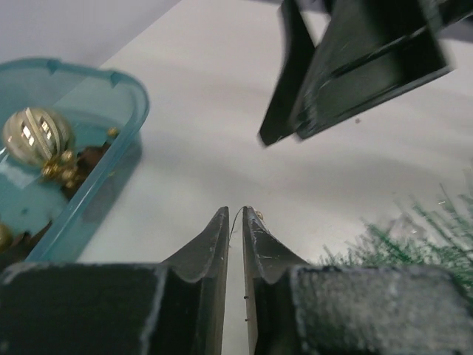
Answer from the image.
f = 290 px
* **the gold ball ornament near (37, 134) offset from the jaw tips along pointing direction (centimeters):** 17.4
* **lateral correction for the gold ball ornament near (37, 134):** left
